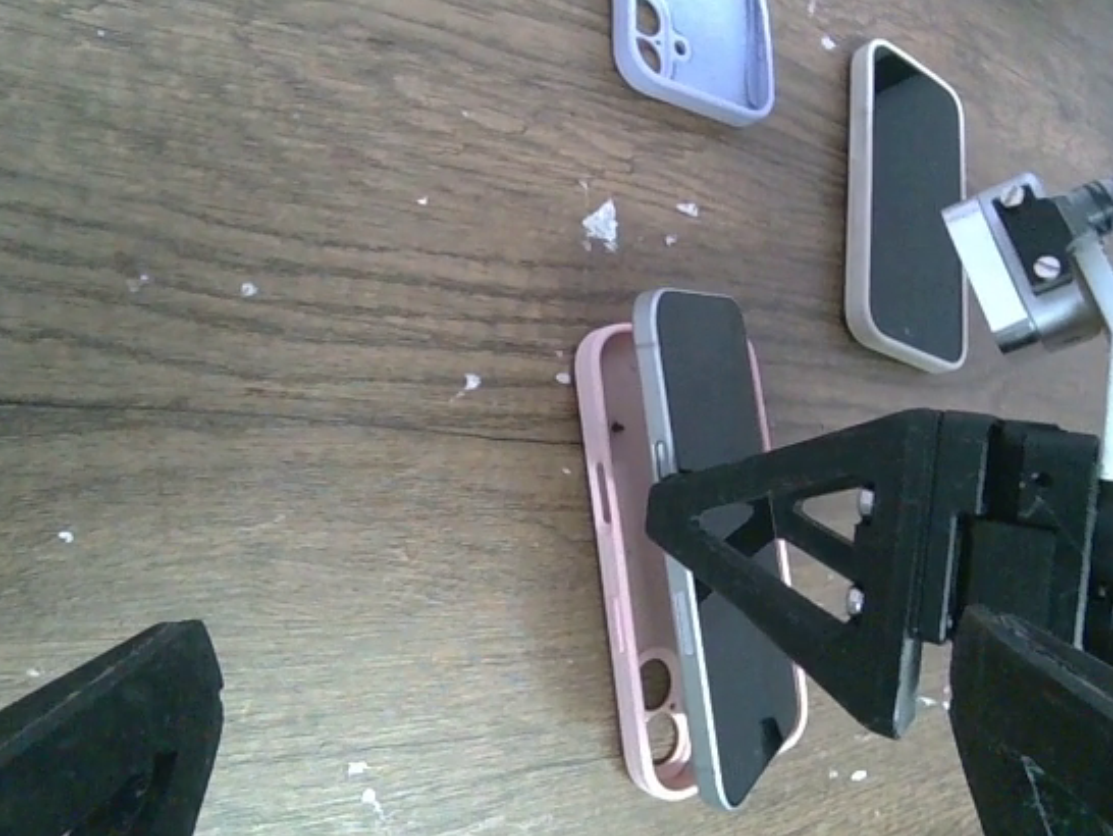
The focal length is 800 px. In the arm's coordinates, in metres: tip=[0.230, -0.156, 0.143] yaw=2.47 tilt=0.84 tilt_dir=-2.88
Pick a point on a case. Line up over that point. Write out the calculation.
Case: at (690, 15)
Spot straight below the gripper: (294, 602)
Gap right in the picture ~ 0.136 m
Gap up in the picture ~ 0.219 m
Picture right, in the arm's axes = (cos(yaw), sin(yaw)) = (cos(2.47), sin(2.47)) = (-0.783, 0.622)
Picture up, in the arm's axes = (-sin(yaw), cos(yaw)) = (-0.622, -0.783)
Move = gap right * picture right + gap up * picture up = 0.136 * (-0.783, 0.622) + 0.219 * (-0.622, -0.783) = (-0.243, -0.087) m
Goal = tip + move = (0.230, -0.156) + (-0.243, -0.087) = (-0.013, -0.243) m
Length of the move = sqrt((-0.243)**2 + (-0.087)**2) = 0.258 m
Lined up before the move (within 0.02 m)? 0.258 >= 0.02, so no
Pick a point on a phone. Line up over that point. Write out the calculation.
Phone: at (904, 304)
Spot straight below the gripper: (294, 602)
Gap right in the picture ~ 0.250 m
Gap up in the picture ~ 0.116 m
Picture right, in the arm's axes = (cos(yaw), sin(yaw)) = (cos(2.47), sin(2.47)) = (-0.783, 0.622)
Picture up, in the arm's axes = (-sin(yaw), cos(yaw)) = (-0.622, -0.783)
Move = gap right * picture right + gap up * picture up = 0.250 * (-0.783, 0.622) + 0.116 * (-0.622, -0.783) = (-0.268, 0.065) m
Goal = tip + move = (0.230, -0.156) + (-0.268, 0.065) = (-0.038, -0.091) m
Length of the move = sqrt((-0.268)**2 + 0.065**2) = 0.276 m
Lined up before the move (within 0.02 m)? 0.276 >= 0.02, so no
